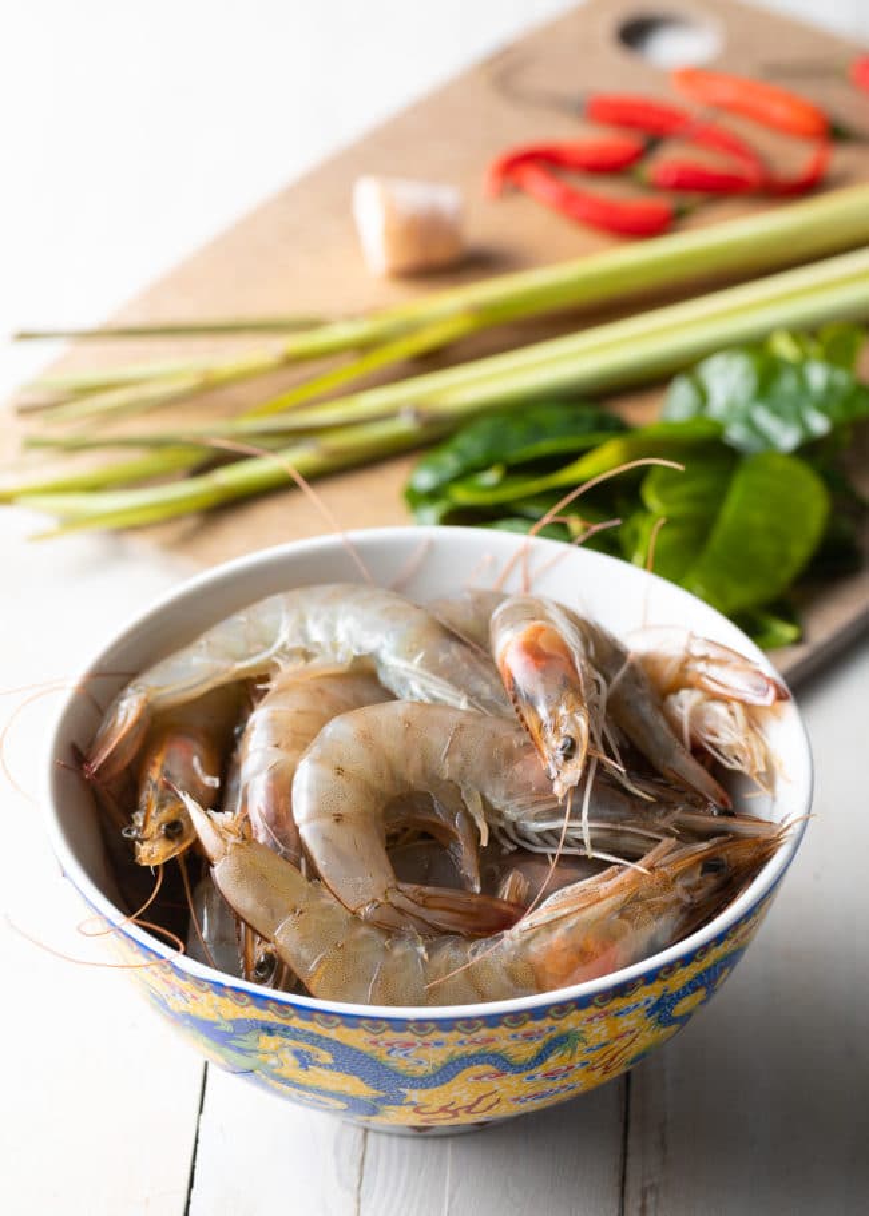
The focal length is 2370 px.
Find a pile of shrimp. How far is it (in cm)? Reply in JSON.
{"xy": [435, 793], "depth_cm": 45.3}
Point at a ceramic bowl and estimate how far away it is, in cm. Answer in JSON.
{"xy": [421, 1041], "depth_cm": 41.5}
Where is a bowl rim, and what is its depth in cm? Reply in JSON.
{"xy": [400, 1012], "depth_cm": 41.1}
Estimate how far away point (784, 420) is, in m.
0.665
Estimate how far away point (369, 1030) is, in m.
0.413
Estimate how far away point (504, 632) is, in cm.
47.6
